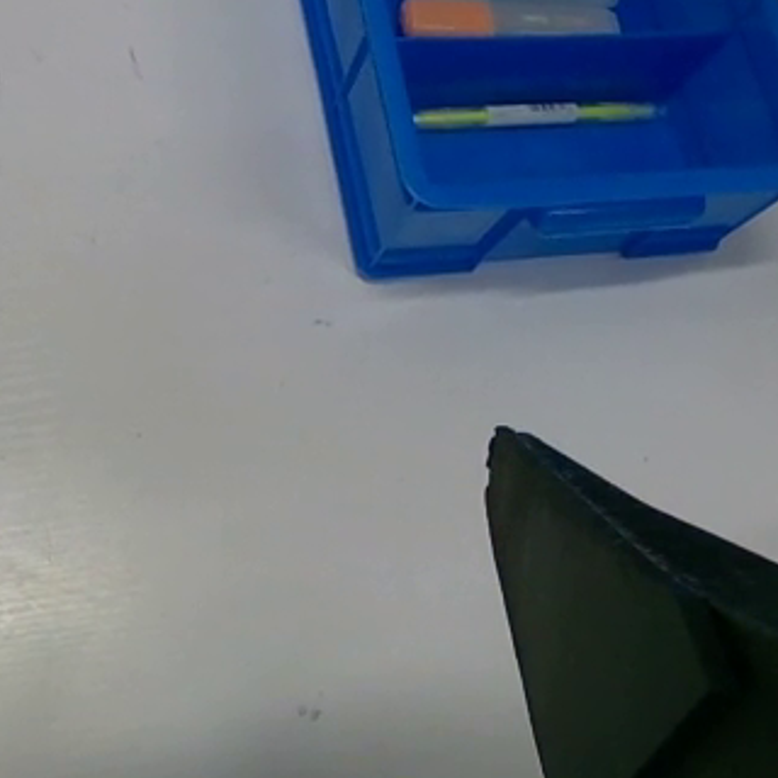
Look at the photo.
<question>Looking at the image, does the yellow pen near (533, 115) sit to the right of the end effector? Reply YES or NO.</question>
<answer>YES</answer>
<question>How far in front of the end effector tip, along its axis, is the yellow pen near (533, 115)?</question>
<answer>Measured along the approach axis, the fingertips are short of the yellow pen near (533, 115) by 29.1cm.</answer>
